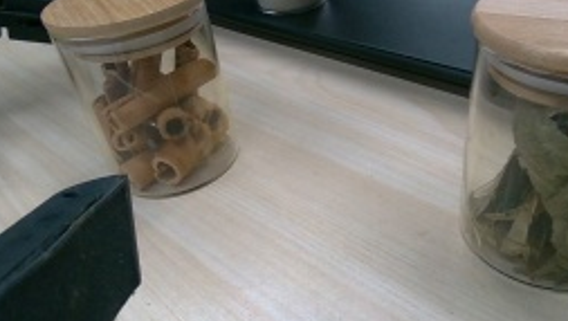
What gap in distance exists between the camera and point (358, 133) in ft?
0.83

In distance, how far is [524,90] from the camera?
0.13 metres

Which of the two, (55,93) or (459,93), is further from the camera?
(55,93)

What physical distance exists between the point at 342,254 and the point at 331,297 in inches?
0.81

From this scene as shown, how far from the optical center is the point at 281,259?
191mm

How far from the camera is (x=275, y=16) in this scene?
384 mm

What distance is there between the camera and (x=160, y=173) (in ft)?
0.77

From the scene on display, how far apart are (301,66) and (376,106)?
0.253ft

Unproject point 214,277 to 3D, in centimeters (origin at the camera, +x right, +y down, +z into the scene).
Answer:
(-2.6, 4.5, 18.9)

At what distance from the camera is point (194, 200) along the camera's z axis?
229 mm

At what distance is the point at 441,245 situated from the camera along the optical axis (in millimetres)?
184

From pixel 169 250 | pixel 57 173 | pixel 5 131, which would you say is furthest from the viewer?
pixel 5 131

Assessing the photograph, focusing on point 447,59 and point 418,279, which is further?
point 447,59

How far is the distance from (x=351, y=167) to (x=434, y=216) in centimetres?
4.9

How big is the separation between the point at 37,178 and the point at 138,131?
8.3cm

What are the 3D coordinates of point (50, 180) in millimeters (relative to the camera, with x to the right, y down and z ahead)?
(-121, 11, 264)

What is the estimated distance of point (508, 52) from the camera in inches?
5.01

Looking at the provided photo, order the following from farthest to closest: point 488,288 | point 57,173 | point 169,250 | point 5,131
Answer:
point 5,131, point 57,173, point 169,250, point 488,288

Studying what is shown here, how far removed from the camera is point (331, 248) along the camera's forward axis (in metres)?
0.19

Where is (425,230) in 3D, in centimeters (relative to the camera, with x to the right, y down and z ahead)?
(5.7, 2.8, 19.2)

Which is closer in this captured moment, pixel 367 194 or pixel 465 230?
pixel 465 230

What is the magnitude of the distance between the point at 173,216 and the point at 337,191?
0.07m
